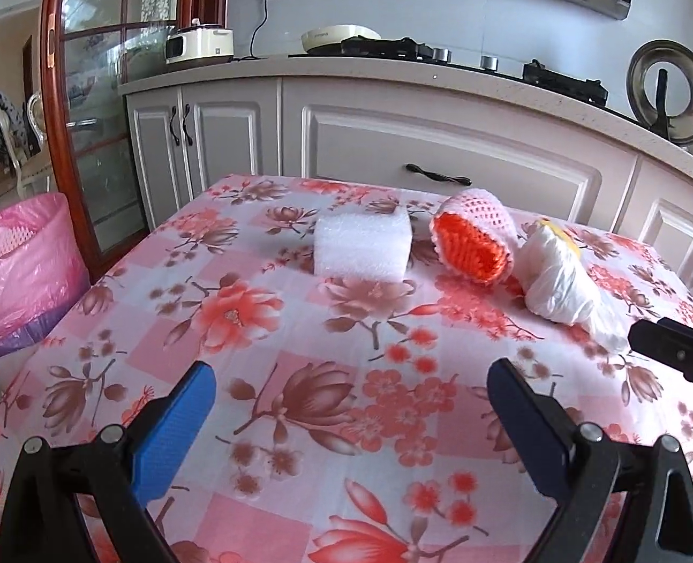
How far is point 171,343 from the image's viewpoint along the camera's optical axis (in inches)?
8.88

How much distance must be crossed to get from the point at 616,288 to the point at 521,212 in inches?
7.95

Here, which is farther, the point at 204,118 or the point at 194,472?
the point at 204,118

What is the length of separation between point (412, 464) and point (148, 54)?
5.410 ft

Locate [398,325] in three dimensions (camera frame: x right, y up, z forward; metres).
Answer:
(0.041, -0.034, 0.255)

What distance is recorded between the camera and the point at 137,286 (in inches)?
10.86

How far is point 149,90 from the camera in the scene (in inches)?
31.64

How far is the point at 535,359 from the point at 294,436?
18.8 cm

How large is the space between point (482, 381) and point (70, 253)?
42.0cm

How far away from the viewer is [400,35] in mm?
900

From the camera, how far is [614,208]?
1.455 feet

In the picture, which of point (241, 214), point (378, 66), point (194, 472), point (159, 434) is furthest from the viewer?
point (378, 66)

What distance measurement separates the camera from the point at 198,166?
878 mm

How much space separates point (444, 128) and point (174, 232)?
47.7cm

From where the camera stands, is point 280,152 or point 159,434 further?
point 280,152

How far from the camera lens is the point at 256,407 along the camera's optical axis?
0.191 metres

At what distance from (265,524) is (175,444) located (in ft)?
0.311

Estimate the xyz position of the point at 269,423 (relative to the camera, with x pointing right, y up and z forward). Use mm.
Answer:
(-46, -86, 183)

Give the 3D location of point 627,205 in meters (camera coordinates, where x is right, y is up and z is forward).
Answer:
(0.511, 0.134, 0.426)

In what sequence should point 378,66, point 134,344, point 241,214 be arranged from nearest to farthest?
1. point 134,344
2. point 241,214
3. point 378,66

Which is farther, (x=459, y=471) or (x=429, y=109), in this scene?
(x=429, y=109)

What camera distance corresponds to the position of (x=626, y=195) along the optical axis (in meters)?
0.421

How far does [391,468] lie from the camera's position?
16.3cm
